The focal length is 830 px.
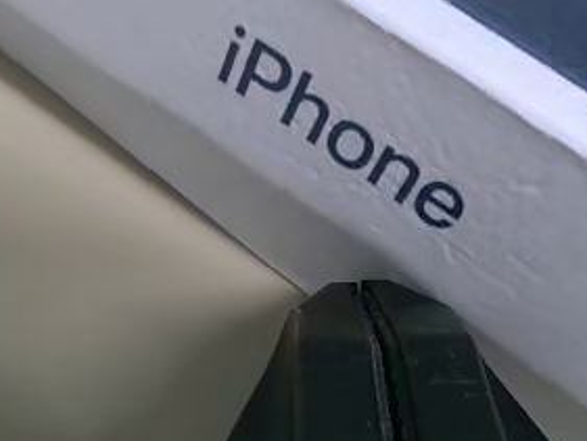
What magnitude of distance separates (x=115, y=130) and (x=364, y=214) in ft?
0.139

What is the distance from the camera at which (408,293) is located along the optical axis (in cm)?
8.5

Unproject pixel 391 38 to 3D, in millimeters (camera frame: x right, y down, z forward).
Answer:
(9, -16, 74)

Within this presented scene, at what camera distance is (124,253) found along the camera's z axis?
0.353 ft

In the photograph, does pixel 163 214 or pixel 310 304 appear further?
pixel 163 214

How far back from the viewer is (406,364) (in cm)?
7.0

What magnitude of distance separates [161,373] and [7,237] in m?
0.026

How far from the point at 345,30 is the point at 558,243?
0.028 m

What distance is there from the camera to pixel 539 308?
3.19 inches

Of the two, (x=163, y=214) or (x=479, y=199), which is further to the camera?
(x=163, y=214)

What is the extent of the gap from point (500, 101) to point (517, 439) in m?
0.029

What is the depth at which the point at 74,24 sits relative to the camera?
96 mm

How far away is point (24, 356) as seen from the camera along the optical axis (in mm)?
94

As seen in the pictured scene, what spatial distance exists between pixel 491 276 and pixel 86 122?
0.064 meters

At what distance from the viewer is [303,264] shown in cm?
10.2

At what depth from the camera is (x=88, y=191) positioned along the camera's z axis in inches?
4.40

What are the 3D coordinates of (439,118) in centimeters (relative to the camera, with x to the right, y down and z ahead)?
(1.3, -0.9, 7.6)

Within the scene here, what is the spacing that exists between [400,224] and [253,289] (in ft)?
0.104

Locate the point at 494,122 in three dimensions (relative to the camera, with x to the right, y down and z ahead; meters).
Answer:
(0.018, -0.009, 0.074)

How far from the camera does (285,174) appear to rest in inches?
3.58
